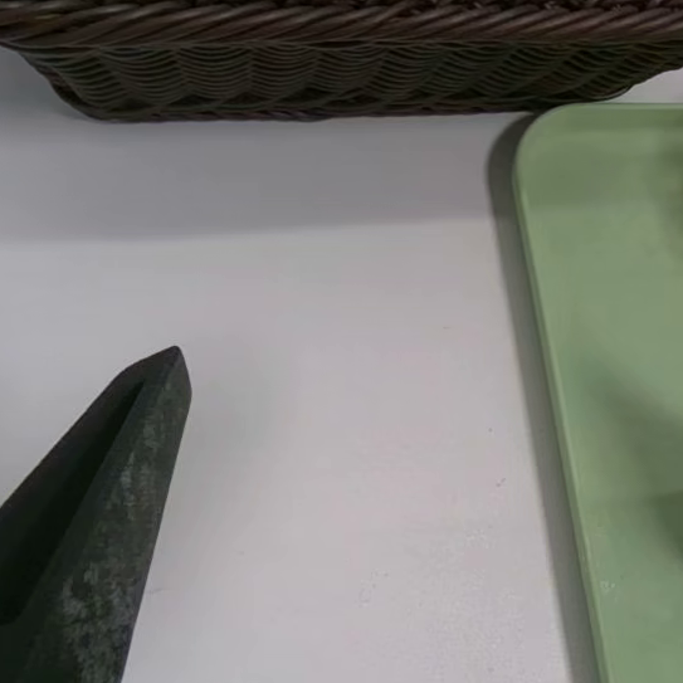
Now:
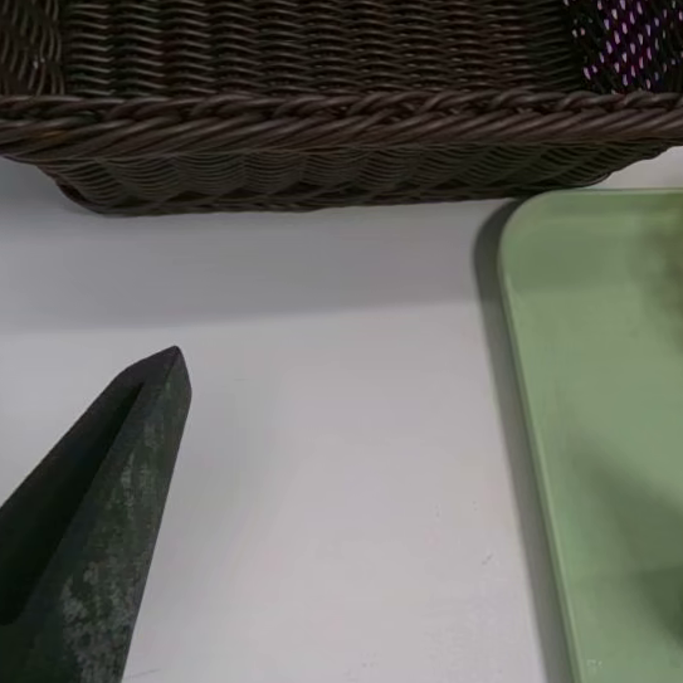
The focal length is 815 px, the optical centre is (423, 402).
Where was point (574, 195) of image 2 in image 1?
[592, 109]
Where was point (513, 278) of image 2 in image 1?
[529, 195]
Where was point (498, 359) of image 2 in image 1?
[512, 278]
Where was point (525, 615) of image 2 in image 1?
[537, 538]
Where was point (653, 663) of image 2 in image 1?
[665, 586]
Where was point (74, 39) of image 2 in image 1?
out of view
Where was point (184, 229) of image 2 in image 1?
[185, 137]
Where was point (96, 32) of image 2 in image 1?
out of view
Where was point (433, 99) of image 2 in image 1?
out of view
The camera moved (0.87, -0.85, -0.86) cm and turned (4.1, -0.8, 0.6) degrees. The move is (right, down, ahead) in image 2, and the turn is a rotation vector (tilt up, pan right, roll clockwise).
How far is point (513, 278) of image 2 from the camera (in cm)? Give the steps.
In image 1: (529, 195)
Lens distortion: small
Corrected for the turn = (529, 195) rotated by (-4.1, 0.8, -0.6) degrees = (537, 255)
Shift in x = 537 - 513 = 24 px
Pixels from centre = 537 - 423 = 114 px
Depth = (focal length × move right - pixels from centre × move ahead) / shift = (815 × 0.87 - 114 × (-0.86)) / 24 = (709.05 - (-98.04)) / 24 = 807.09 / 24 = 33.6 cm
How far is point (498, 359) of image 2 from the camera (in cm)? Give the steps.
In image 1: (512, 278)
Lens distortion: small
Corrected for the turn = (512, 278) rotated by (-4.1, 0.8, -0.6) degrees = (522, 336)
Shift in x = 522 - 498 = 24 px
Pixels from centre = 522 - 423 = 99 px
Depth = (focal length × move right - pixels from centre × move ahead) / shift = (815 × 0.87 - 99 × (-0.86)) / 24 = (709.05 - (-85.14)) / 24 = 794.19 / 24 = 33.1 cm
